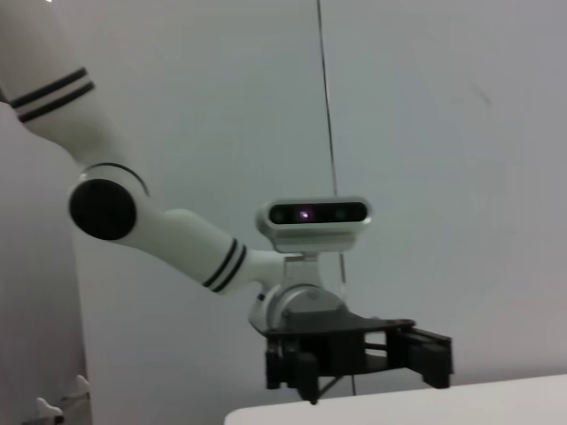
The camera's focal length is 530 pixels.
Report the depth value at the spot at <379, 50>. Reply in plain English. Roughly 80.8 cm.
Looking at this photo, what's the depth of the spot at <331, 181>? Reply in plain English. Approximately 80.7 cm.
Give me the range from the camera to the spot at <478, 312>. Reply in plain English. 80.5 cm or so.
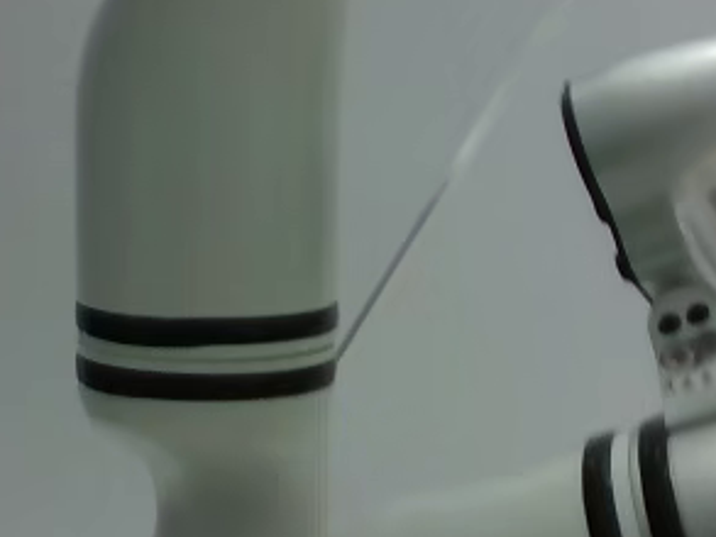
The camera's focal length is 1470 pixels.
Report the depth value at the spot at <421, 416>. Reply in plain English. Roughly 70.5 cm.
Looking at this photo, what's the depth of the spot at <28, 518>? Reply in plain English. Approximately 66.9 cm.
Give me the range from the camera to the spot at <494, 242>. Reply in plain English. 71.3 cm or so.
